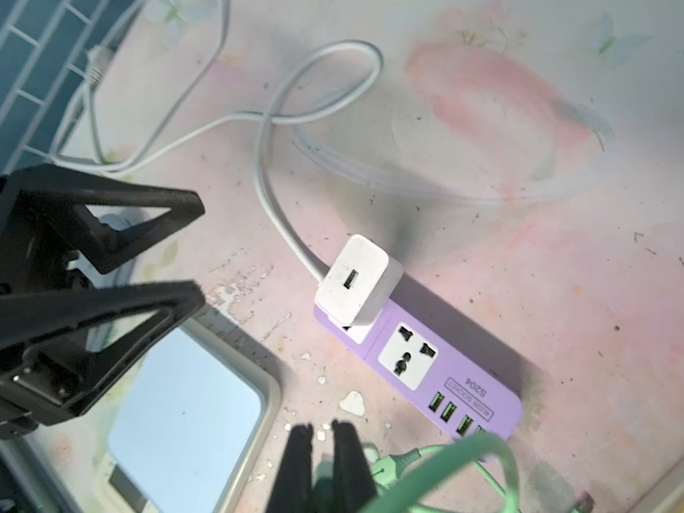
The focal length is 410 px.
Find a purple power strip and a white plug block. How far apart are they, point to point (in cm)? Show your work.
Purple power strip: pixel (458, 383), depth ~ 28.4 cm
White plug block: pixel (361, 280), depth ~ 27.0 cm
Gap across the image ~ 9.8 cm
Depth gap = 28.4 - 27.0 = 1.4 cm
Straight-line distance = sqrt(gap across the image**2 + depth gap**2) = sqrt(9.8**2 + 1.4**2) = 9.9 cm
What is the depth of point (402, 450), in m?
0.31
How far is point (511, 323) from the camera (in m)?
0.31
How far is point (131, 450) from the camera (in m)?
0.36
